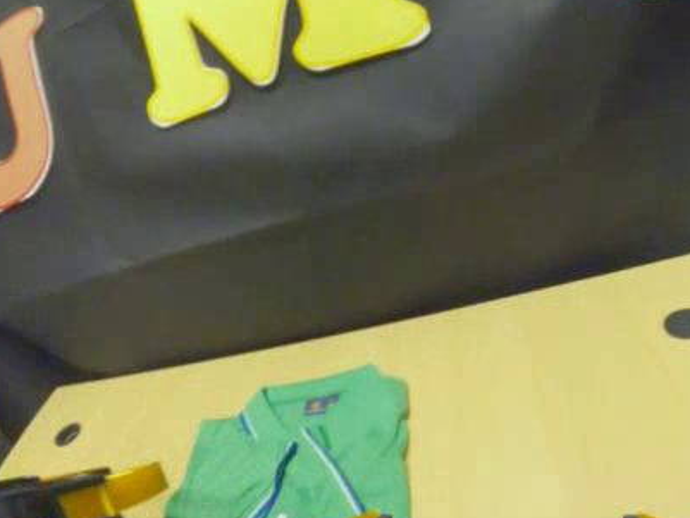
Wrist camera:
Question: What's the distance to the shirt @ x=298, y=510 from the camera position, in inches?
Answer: 17.1

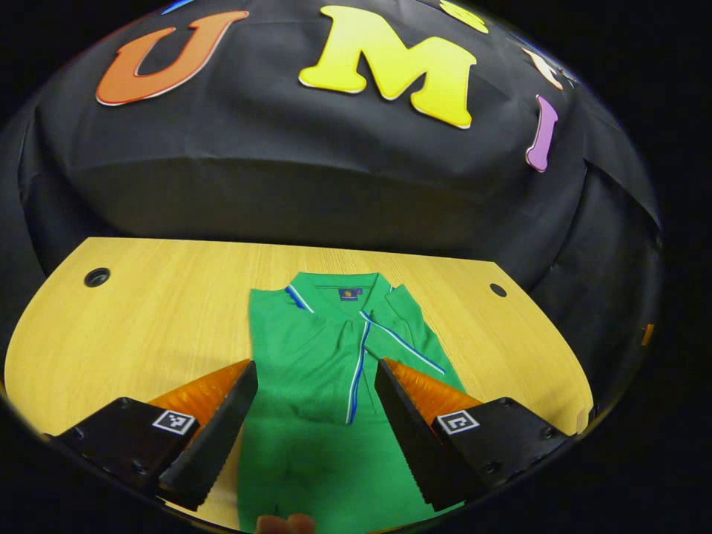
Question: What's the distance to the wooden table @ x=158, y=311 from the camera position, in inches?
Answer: 8.4

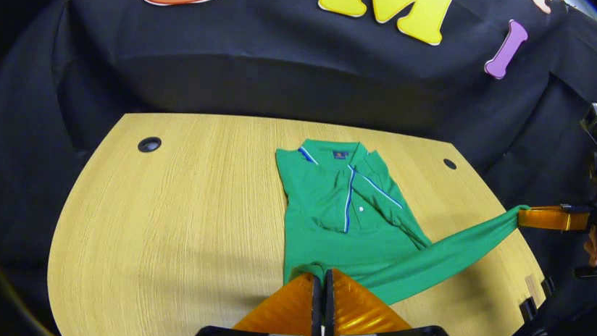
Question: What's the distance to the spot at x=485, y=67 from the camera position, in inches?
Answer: 18.3

